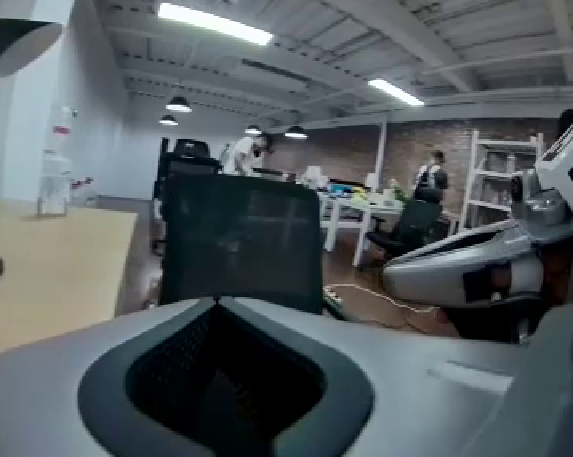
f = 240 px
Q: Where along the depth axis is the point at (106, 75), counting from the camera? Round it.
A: 254 centimeters
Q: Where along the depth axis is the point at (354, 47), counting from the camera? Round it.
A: 304 centimeters
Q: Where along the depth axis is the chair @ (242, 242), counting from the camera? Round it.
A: 68 centimeters
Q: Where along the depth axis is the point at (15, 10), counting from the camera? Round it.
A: 38 centimeters
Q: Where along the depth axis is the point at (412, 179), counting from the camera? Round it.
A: 466 centimeters
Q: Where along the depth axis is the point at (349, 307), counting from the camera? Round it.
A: 210 centimeters
